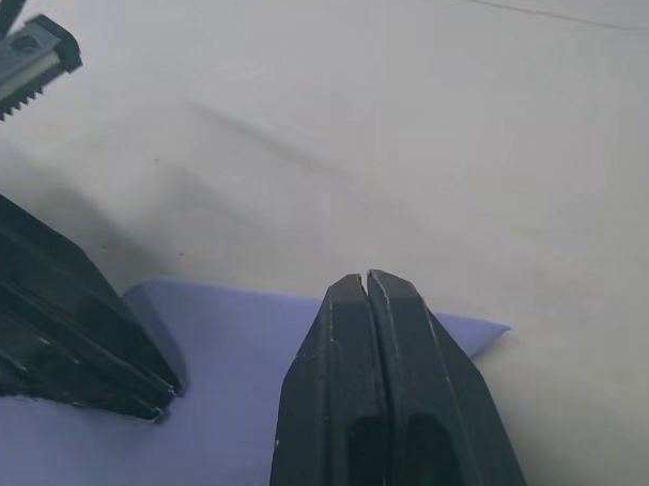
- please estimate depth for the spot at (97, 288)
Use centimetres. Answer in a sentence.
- The camera's distance to the spot at (97, 288) comes out to 9 cm.
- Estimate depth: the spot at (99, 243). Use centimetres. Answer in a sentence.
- Looking through the camera, the spot at (99, 243) is about 16 cm away.
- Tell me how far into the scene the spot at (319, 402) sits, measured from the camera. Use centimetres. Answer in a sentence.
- The distance between the lens and the spot at (319, 402) is 6 cm.
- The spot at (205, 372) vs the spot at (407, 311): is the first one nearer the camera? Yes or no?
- no
